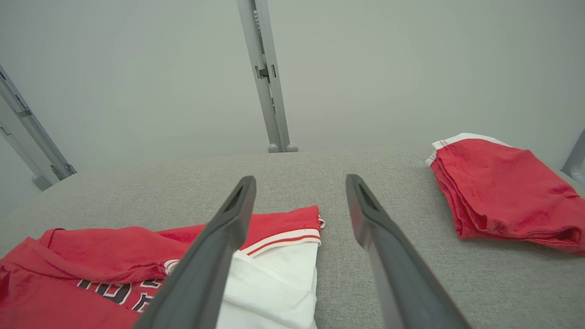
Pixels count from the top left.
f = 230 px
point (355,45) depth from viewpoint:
595 mm.
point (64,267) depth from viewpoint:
261 mm.
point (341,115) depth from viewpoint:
703 mm.
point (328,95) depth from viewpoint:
677 mm.
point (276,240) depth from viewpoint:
248 mm.
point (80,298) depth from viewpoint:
238 mm.
